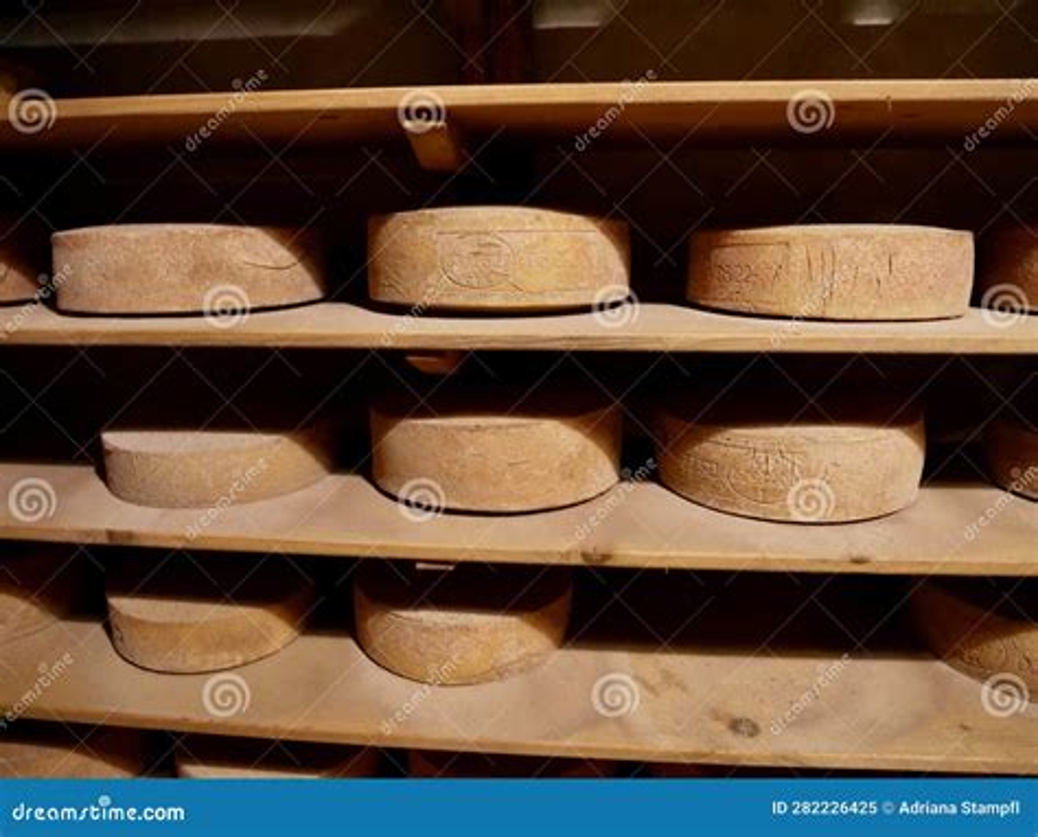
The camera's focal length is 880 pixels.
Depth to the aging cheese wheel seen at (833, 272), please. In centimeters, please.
99.4
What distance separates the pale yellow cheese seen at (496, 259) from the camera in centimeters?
101.3
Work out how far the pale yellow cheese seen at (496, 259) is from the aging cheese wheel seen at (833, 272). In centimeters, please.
38.0
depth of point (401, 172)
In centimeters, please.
138.7
